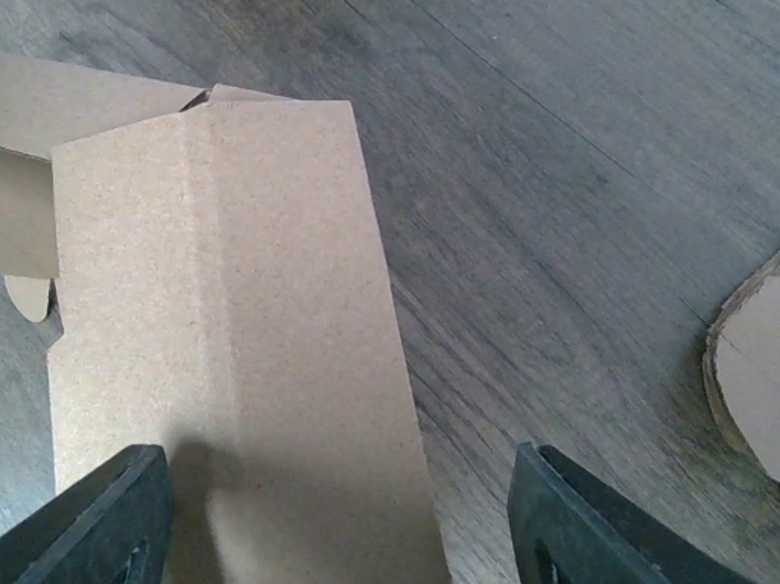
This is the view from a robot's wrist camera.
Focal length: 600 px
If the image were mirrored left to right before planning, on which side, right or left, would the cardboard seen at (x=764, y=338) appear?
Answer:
left
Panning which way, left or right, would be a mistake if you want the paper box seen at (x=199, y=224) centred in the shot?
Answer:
right
